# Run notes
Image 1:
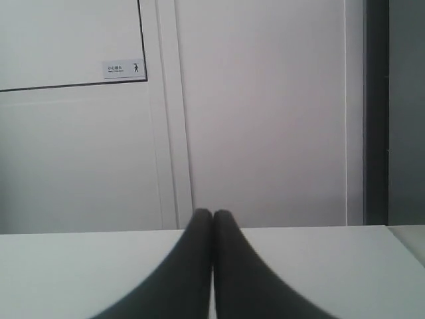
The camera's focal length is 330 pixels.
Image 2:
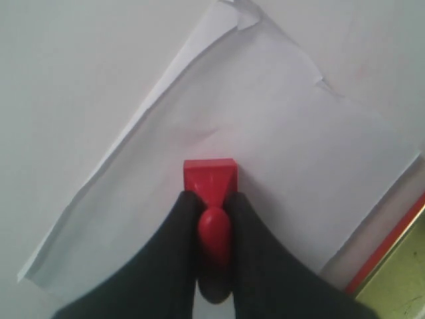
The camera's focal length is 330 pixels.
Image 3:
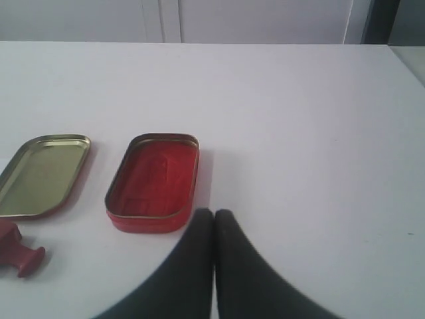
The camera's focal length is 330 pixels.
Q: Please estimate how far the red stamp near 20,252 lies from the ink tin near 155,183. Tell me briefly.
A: It comes to 0.139 m.
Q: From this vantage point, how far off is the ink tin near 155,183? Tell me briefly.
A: Roughly 0.363 m.
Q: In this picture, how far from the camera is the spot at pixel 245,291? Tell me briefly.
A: I'd say 0.068 m.
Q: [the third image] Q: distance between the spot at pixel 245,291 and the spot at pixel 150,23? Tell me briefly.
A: ~0.823 m
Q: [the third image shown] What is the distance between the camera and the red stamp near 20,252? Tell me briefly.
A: The depth is 0.297 m.
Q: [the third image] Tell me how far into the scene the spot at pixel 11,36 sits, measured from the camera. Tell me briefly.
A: The depth is 0.904 m.
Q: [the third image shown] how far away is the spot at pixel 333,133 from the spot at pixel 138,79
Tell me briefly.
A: It's about 0.336 m.
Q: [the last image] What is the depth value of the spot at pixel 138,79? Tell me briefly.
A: It's about 0.575 m away.
